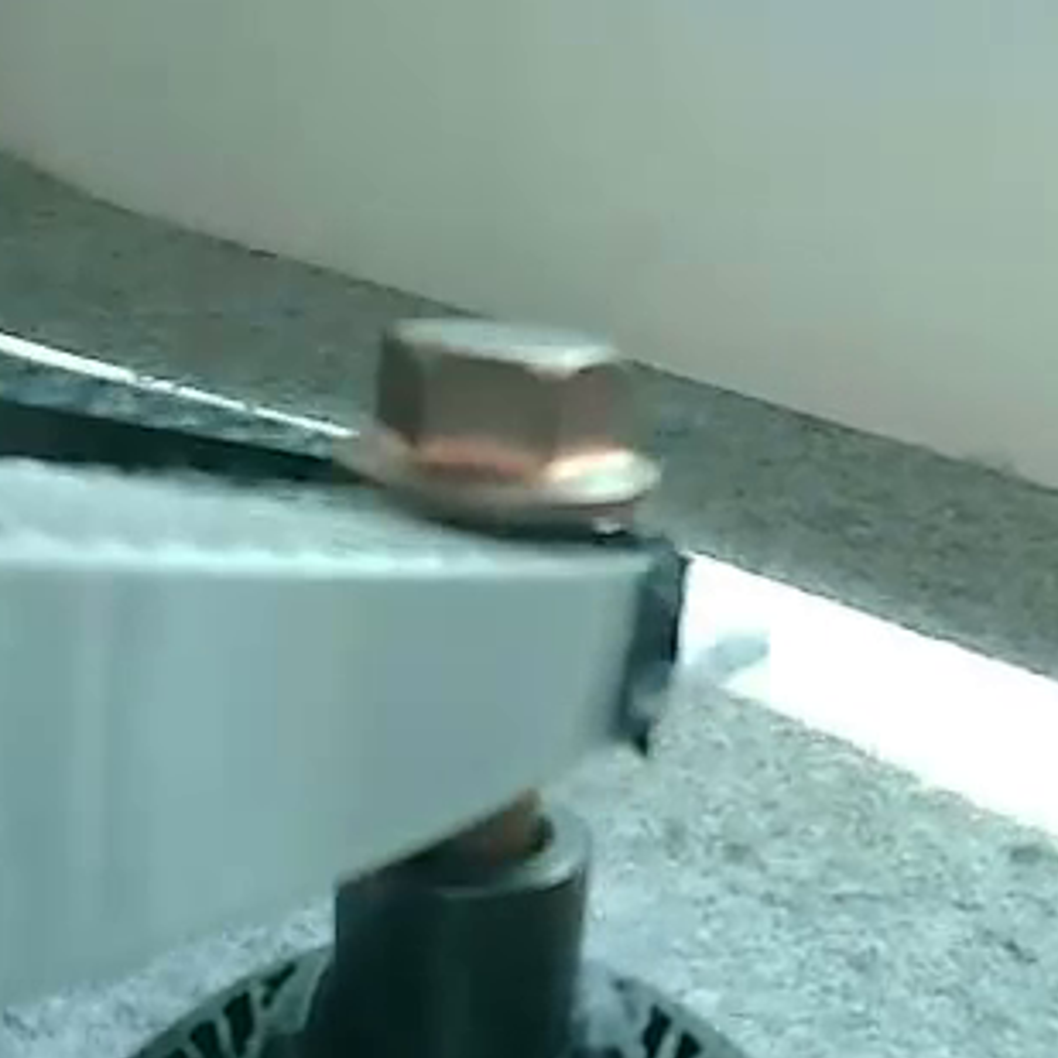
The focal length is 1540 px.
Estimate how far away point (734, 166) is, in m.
0.49
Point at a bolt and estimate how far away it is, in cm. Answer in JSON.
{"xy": [501, 426], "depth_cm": 9.3}
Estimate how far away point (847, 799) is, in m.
0.35
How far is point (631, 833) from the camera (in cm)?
33.3
